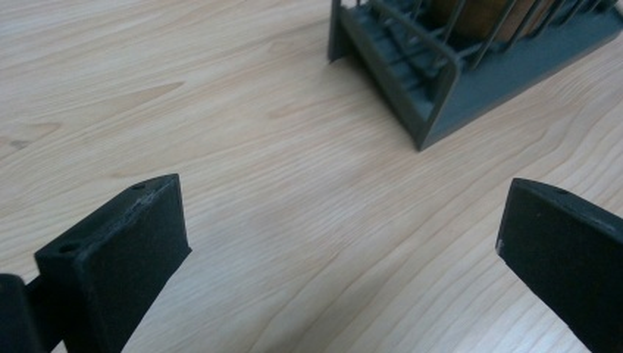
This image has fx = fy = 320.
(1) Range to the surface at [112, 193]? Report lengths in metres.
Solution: Depth: 0.158 metres.
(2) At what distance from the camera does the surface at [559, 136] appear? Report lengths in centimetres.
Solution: 19.9 centimetres or so.
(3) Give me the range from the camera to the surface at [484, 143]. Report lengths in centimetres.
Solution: It's about 19.2 centimetres away.
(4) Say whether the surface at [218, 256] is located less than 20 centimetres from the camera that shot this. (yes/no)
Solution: Yes.
